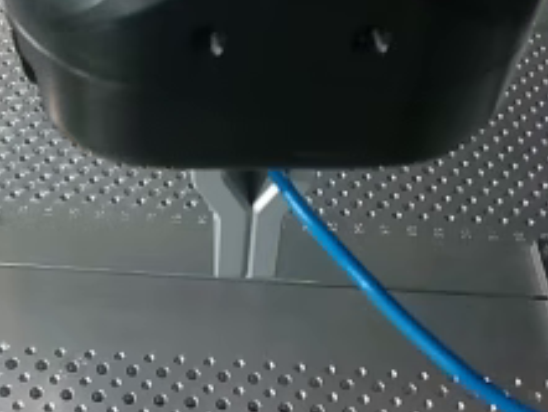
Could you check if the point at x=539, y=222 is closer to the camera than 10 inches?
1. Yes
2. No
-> 2.
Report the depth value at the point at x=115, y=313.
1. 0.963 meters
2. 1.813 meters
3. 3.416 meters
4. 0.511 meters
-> 4.
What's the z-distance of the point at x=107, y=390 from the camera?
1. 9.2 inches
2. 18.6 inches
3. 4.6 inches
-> 2.
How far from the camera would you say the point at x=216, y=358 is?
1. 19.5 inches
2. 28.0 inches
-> 1.
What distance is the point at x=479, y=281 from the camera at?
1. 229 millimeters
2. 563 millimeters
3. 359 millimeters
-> 2.
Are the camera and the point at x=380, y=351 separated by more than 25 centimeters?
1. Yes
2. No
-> 1.
